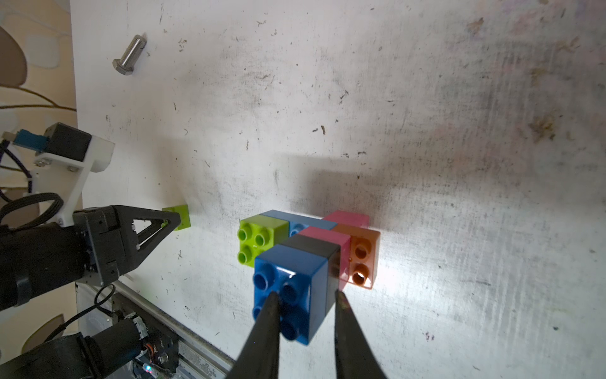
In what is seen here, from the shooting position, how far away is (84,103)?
44.2cm

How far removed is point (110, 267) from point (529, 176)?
1.235 ft

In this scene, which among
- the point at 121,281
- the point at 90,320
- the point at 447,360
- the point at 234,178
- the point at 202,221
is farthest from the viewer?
the point at 90,320

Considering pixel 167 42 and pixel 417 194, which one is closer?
pixel 417 194

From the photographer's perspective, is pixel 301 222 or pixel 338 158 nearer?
pixel 301 222

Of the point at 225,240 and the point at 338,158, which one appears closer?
the point at 338,158

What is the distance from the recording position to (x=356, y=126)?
0.19m

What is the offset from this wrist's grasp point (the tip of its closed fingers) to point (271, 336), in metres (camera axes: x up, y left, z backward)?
(0.001, 0.014, 0.020)

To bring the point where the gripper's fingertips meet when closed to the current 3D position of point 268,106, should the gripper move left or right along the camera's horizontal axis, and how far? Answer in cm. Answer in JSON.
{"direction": "left", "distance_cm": 4.4}

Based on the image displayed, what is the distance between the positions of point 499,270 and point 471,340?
2.24 inches

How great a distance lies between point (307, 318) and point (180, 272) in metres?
0.30

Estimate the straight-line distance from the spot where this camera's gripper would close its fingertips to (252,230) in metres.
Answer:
0.09

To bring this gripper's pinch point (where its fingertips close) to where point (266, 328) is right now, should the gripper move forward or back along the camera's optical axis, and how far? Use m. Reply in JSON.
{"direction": "back", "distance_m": 0.019}

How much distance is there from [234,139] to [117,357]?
1.255 feet

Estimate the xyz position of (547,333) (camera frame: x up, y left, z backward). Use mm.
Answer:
(-95, -164, -144)

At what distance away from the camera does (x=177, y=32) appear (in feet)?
0.96

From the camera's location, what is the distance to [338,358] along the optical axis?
0.261 ft

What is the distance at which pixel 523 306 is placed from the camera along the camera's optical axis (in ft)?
0.49

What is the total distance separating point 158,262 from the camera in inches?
13.51

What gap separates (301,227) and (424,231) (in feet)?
0.33

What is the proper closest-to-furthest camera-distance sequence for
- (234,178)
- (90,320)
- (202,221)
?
(234,178)
(202,221)
(90,320)

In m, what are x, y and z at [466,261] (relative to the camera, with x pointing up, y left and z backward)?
(-0.055, -0.121, -0.162)

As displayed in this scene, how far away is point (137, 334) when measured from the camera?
361 mm

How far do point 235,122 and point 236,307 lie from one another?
8.58 inches

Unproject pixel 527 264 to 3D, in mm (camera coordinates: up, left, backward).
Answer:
(-51, -152, -147)

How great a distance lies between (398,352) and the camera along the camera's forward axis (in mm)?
188

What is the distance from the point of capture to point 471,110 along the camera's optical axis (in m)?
0.15
